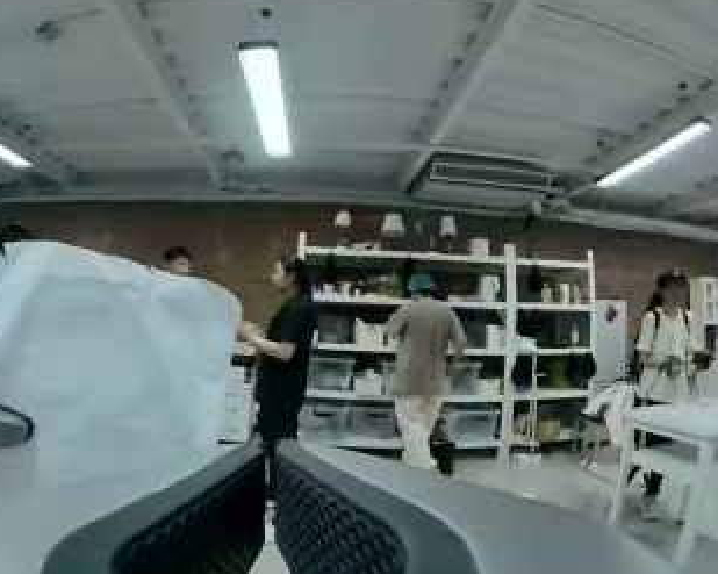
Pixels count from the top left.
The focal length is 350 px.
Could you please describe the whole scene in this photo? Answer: Several people are standing in a workshop-like room with a brick-coloured back wall, a pale ceiling and bright strip lights. White shelves full of bins and assorted items stand along the wall, and there is a white table or stool-like piece of furniture on the right. In the foreground are dark, textured gripper jaws and a large white, crumpled-looking object on the left.
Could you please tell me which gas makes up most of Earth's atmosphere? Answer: Nitrogen
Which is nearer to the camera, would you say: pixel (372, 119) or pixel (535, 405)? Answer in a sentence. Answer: That's pixel (372, 119).
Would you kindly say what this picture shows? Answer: It shows a gripper's view of a room where several people stand near white shelves stocked with containers and other items.
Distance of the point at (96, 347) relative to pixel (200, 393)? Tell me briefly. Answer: About 0.09 m.
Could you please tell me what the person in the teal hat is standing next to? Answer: White storage shelves
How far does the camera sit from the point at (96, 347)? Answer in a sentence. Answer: It's roughly 0.21 m from the lens.
